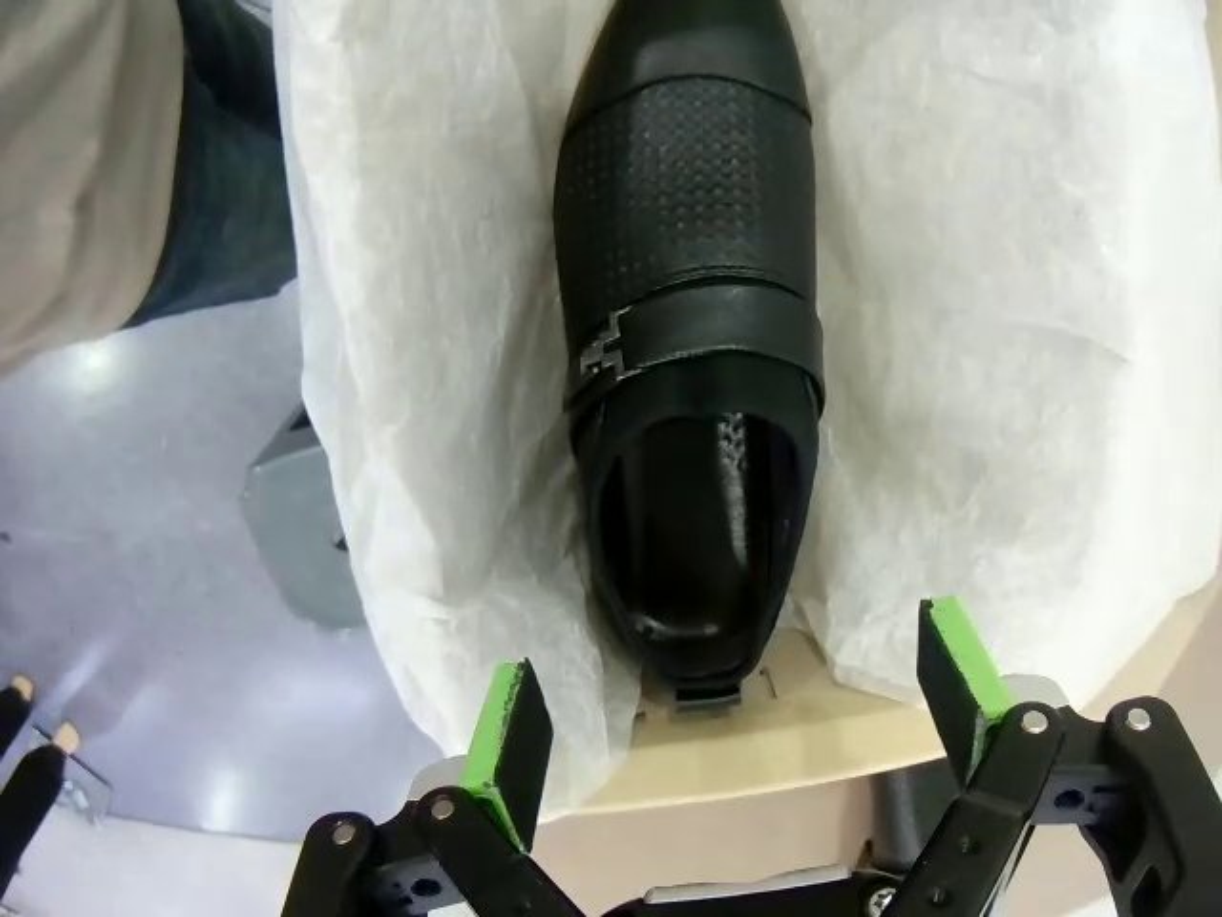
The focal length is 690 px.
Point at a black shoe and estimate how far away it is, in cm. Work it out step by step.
Position in the image: (684, 180)
Opposite edges: (571, 353), (819, 342)
Size in the image = √((819 − 571)² + (353 − 342)²) = 248 px
Physical size ≈ 7.4 cm
Distance = focal length × physical size ÷ size in the image = 690 × 7.4 ÷ 248 = 20.6 cm
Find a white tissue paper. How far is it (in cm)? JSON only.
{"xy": [1020, 195], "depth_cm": 16.8}
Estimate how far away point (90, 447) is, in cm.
123.5
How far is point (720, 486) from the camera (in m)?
0.203
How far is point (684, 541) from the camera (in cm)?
21.1
